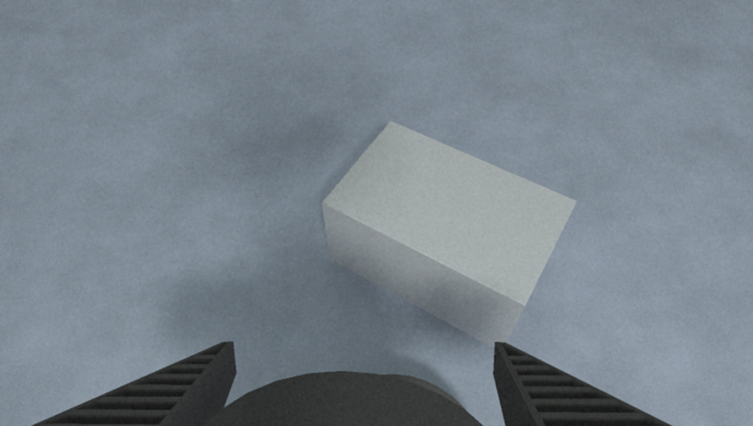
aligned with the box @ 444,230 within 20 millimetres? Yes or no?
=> no
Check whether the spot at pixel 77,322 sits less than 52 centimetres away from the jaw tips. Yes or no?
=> yes
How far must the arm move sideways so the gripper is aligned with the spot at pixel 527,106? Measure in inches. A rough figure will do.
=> right 5 inches
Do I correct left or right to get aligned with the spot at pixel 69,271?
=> left
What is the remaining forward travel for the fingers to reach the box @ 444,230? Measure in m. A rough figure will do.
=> about 0.15 metres
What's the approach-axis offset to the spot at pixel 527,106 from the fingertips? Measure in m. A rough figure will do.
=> about 0.34 metres
